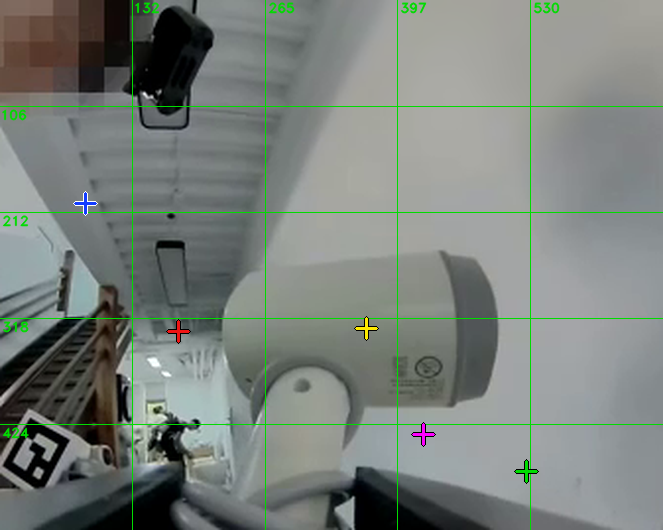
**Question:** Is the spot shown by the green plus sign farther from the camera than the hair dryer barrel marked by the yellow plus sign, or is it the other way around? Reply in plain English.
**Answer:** Looks like the spot shown by the green plus sign.

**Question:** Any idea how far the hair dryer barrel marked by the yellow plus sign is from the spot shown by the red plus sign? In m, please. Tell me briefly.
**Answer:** About 4.719 m.

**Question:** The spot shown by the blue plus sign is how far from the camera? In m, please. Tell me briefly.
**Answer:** Roughly 1.519 m from the viewpoint.

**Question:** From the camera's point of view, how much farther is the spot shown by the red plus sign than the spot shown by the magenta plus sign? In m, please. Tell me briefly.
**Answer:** Estimated 3.503 m.

